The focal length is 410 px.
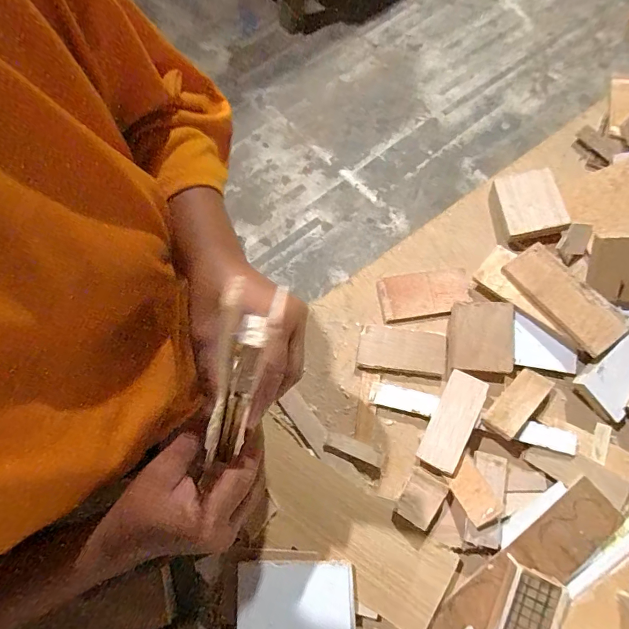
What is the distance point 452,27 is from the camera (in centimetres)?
168.0

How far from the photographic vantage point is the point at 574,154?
0.515 m

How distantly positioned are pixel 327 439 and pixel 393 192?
1.238 metres

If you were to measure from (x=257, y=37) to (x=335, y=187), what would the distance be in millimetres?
863

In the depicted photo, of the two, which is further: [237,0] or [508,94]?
[237,0]

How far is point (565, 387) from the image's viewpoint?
1.401 feet

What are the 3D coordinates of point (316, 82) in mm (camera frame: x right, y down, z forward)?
(8, -968, 1714)

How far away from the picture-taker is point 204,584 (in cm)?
37.1

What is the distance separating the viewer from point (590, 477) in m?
0.384

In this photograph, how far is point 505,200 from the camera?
1.585ft

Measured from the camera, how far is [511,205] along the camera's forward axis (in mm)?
478

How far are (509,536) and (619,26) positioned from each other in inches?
80.28

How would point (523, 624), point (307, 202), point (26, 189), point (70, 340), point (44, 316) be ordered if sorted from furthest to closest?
point (307, 202) > point (523, 624) > point (70, 340) > point (44, 316) > point (26, 189)

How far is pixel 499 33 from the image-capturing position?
1.656 metres

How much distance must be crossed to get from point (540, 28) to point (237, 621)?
2.147m

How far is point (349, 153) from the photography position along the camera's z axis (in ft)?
5.066

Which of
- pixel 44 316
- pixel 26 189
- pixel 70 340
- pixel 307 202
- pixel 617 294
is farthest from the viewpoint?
pixel 307 202

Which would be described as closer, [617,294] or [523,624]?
[523,624]

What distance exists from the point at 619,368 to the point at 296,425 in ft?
1.080

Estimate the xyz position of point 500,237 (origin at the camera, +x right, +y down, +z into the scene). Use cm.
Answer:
(21.7, -9.0, 47.9)

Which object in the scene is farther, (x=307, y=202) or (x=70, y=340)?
(x=307, y=202)

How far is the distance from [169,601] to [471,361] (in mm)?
360

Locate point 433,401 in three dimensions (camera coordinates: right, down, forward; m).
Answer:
(0.122, 0.088, 0.418)
